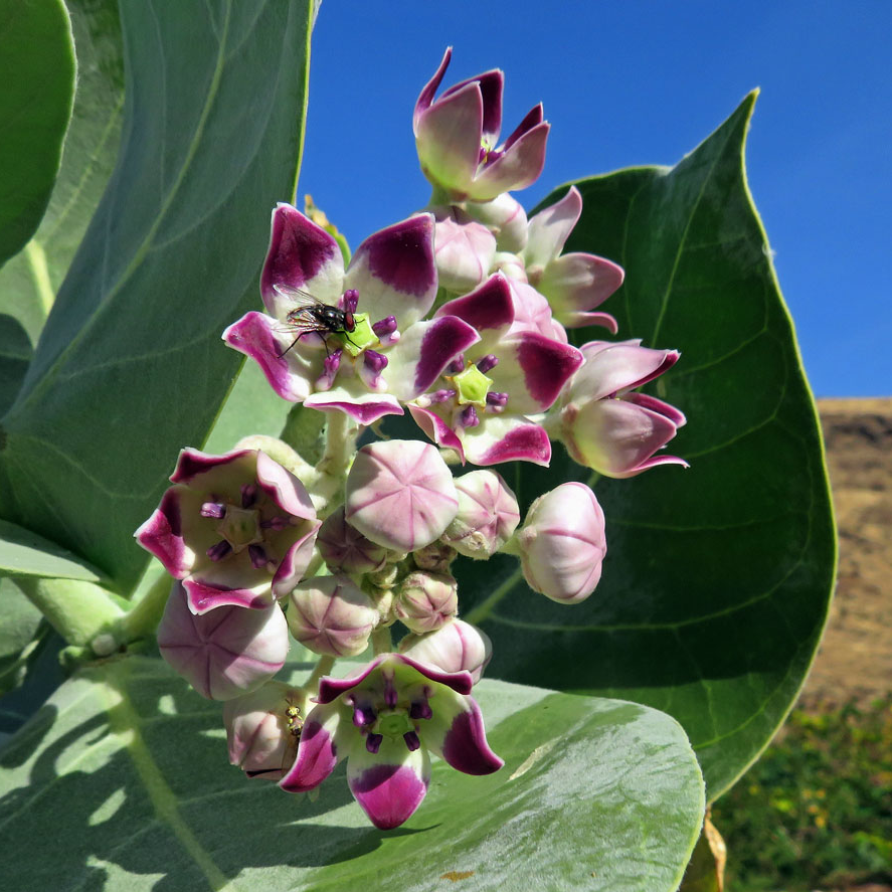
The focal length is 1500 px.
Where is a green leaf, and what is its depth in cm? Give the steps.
Position in the image: (698, 524)
Endpoints: (712, 794), (746, 99)
Size in the image = √((746 − 712)² + (794 − 99)²) = 696 px
Actual size ≈ 9.2 cm
Depth = focal length × actual size ÷ size in the image = 1500 × 9.2 ÷ 696 = 19.8 cm
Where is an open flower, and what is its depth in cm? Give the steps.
Position in the image: (348, 318)
Endpoints: (244, 315), (476, 337)
Size in the image = √((476 − 244)² + (337 − 315)²) = 233 px
Actual size ≈ 2.5 cm
Depth = focal length × actual size ÷ size in the image = 1500 × 2.5 ÷ 233 = 16.1 cm
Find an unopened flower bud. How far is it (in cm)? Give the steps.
Position in the image: (222, 646)
Endpoints: (156, 633), (284, 657)
Size in the image = √((284 − 156)² + (657 − 633)²) = 130 px
Actual size ≈ 1.3 cm
Depth = focal length × actual size ÷ size in the image = 1500 × 1.3 ÷ 130 = 15.0 cm
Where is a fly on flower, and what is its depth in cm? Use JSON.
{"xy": [318, 316], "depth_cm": 16.0}
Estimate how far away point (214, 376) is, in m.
0.159
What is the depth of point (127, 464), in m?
0.173
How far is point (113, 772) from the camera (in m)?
0.173
